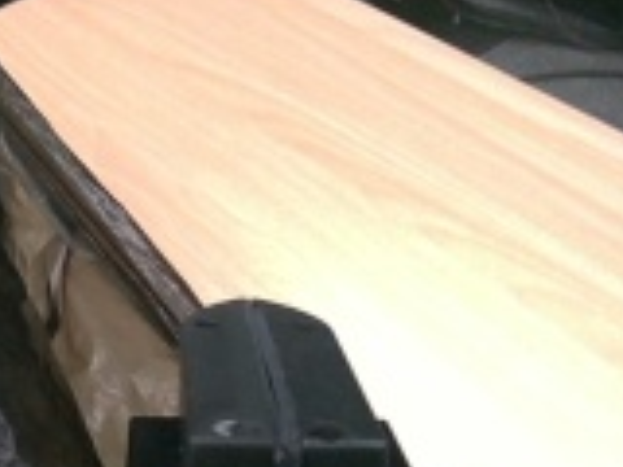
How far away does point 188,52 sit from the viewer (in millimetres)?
494

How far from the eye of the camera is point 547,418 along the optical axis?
320 mm

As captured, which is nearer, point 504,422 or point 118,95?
point 504,422

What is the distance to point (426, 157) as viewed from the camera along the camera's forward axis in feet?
1.393

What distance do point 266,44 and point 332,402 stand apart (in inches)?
16.92

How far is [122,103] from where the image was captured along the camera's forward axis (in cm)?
46.1

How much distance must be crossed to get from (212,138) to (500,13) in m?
1.393

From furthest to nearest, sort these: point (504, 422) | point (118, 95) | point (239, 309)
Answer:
point (118, 95) → point (504, 422) → point (239, 309)

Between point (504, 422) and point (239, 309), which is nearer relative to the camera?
point (239, 309)

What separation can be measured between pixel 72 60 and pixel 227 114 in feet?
0.369

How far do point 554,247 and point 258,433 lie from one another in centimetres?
32.0

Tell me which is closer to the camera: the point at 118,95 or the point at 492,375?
the point at 492,375

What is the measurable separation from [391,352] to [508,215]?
3.70 inches

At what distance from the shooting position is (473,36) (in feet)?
5.680

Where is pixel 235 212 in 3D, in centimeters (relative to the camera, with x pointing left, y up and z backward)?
(3.7, 1.0, -39.9)

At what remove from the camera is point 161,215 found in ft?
1.302

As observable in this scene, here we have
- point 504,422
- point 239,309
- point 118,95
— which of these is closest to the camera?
point 239,309

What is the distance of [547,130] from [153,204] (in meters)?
0.192

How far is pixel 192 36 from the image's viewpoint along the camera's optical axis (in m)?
0.507

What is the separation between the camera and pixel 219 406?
0.085 meters

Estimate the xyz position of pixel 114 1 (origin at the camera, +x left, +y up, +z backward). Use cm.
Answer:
(12.6, 14.8, -54.0)

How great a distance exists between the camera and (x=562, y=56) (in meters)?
1.686

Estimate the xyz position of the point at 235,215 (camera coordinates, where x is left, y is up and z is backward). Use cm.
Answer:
(3.6, 0.8, -39.6)
